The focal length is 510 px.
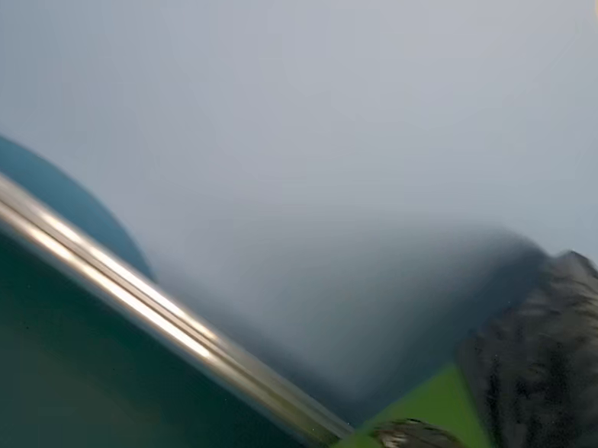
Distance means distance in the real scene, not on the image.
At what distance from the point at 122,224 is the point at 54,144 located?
0.354 ft

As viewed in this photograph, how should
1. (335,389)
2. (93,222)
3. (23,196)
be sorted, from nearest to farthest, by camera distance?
1. (23,196)
2. (93,222)
3. (335,389)

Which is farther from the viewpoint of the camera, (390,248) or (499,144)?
(390,248)

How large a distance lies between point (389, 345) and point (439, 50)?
0.29 m

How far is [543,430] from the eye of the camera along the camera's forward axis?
0.32 m

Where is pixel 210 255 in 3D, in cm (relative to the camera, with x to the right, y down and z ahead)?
(-9.8, 3.4, 55.8)

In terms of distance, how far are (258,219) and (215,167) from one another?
68 mm

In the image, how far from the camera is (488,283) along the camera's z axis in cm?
55.6

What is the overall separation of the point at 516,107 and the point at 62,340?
45.2 centimetres

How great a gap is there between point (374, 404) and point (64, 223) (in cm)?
41.8

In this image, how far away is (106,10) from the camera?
428mm

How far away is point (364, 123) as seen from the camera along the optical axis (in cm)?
47.9

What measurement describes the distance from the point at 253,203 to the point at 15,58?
264 millimetres

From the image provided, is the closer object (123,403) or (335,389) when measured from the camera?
(123,403)

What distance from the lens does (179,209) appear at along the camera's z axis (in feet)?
1.74

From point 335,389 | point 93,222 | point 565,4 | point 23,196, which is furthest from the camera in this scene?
point 335,389

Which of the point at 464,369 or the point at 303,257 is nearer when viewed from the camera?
the point at 464,369

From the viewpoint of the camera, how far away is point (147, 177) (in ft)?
1.68

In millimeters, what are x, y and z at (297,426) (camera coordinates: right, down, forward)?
(-4, 220, 596)

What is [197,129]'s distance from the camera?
0.48 m

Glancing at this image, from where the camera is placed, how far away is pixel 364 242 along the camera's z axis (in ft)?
1.77

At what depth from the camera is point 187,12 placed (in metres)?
0.43

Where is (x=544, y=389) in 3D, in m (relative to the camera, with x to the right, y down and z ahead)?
(0.133, 0.092, 0.339)
